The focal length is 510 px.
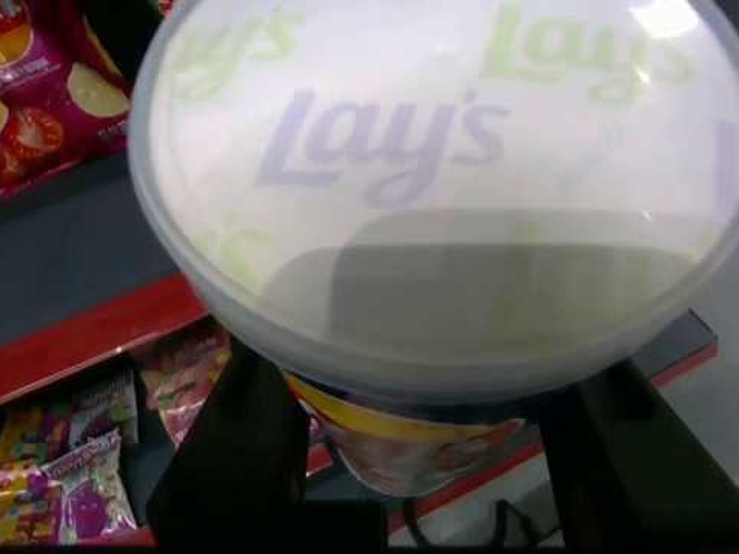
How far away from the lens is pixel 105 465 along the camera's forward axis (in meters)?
0.69

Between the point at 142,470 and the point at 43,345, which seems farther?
the point at 142,470

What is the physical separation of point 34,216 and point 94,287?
13.3cm

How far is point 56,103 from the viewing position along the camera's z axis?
1.437 feet

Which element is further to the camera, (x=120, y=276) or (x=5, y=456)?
(x=5, y=456)

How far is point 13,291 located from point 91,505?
1.365 ft

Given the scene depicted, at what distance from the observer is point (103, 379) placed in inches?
30.99

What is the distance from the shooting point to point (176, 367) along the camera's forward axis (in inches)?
30.23

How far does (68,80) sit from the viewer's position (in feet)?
1.43

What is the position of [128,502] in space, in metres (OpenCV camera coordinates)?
(-0.320, 0.301, 0.669)

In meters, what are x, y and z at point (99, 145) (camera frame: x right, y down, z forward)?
(-0.254, -0.124, 0.479)

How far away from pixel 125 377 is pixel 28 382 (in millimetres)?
433

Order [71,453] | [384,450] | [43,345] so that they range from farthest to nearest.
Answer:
1. [71,453]
2. [43,345]
3. [384,450]

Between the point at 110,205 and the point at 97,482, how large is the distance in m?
0.43

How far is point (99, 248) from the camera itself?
40.8 centimetres

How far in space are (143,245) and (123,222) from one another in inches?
1.64

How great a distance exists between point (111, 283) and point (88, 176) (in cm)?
15.9

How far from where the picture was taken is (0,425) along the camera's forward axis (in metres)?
0.79

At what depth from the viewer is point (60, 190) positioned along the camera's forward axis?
1.544 feet

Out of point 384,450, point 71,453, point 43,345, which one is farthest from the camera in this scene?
point 71,453

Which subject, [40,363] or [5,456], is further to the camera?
[5,456]

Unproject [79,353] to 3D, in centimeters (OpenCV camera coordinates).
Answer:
(-21.4, 5.7, 37.5)

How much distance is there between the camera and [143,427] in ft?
2.41
